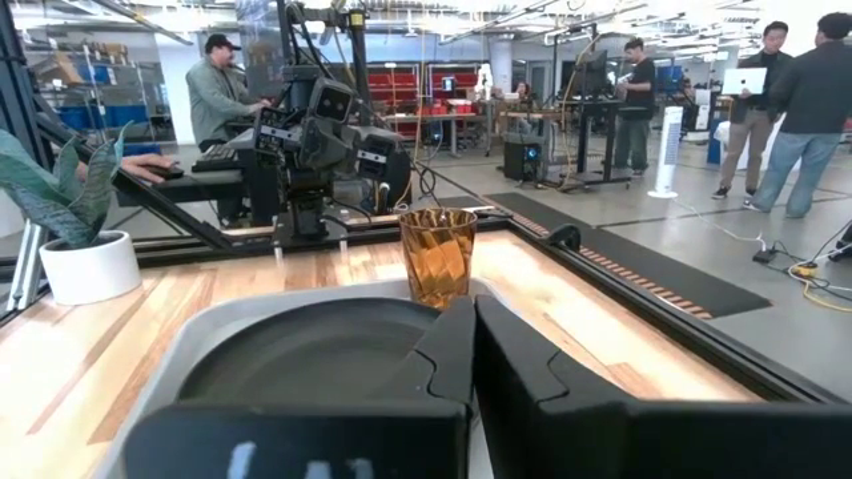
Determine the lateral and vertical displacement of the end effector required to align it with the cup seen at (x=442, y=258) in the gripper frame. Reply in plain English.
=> The in-plane displacement from the gripper axis to the cup seen at (x=442, y=258) amounts to 0.002 m to the right and 0.125 m down.
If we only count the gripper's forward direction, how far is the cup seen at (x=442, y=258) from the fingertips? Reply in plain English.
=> Depth-wise, along the approach, the cup seen at (x=442, y=258) lies in front of the fingers by 0.335 m.
